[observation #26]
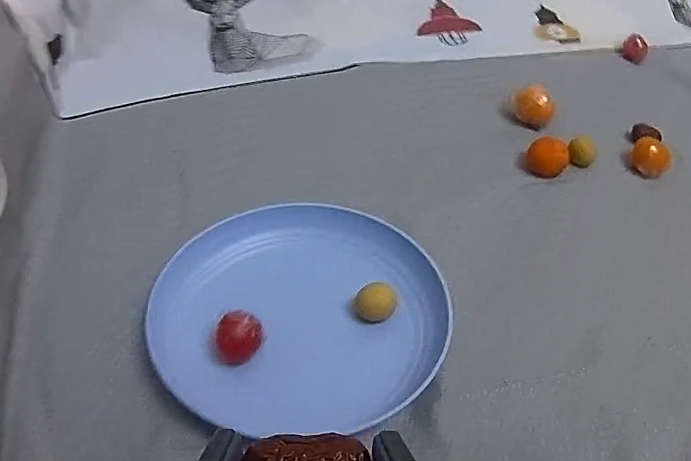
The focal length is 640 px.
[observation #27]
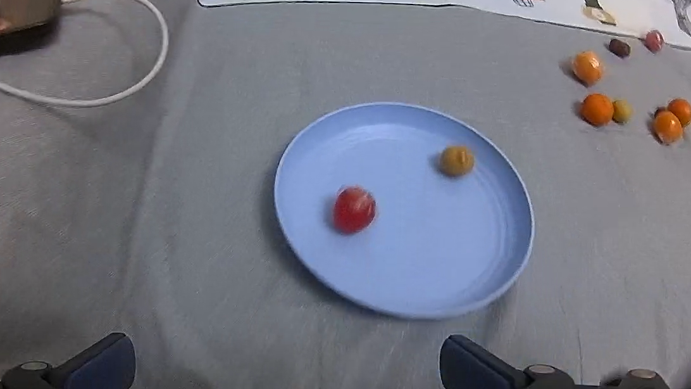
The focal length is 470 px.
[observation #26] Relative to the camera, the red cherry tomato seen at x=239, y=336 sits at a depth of 402 mm.
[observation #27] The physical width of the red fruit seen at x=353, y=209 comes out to 32 mm.
